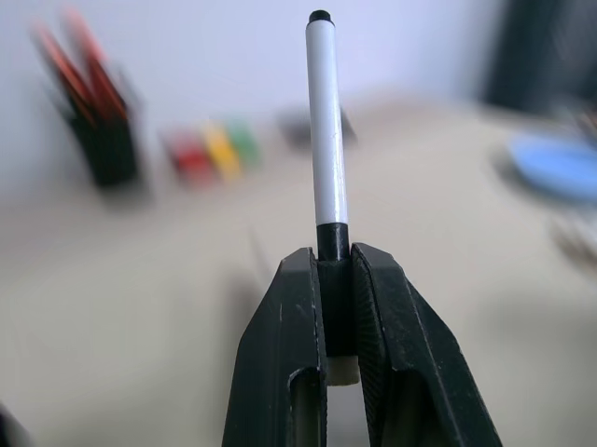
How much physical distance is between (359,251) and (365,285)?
0.014m

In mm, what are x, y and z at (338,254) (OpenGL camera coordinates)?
(10, -8, -96)

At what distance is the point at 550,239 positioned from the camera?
1.234ft

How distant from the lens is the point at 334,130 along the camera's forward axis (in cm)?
10.8

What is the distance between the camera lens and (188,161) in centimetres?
50.6

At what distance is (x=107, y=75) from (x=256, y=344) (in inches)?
16.80

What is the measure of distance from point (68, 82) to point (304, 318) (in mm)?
432

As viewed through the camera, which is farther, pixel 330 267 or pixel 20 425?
pixel 20 425

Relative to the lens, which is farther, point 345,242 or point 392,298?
point 345,242

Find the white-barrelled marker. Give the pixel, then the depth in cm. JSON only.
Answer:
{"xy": [326, 130], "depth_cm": 10.7}

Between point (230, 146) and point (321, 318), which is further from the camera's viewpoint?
point (230, 146)

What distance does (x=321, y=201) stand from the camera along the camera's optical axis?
0.343ft

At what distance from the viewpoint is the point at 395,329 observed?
6.5cm

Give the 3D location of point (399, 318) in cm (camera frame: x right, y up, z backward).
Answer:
(1.8, -1.7, -6.7)

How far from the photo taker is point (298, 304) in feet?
0.231

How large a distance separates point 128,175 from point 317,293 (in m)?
0.438

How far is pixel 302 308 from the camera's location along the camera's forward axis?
6.9 cm

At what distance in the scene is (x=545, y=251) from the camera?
36.0cm
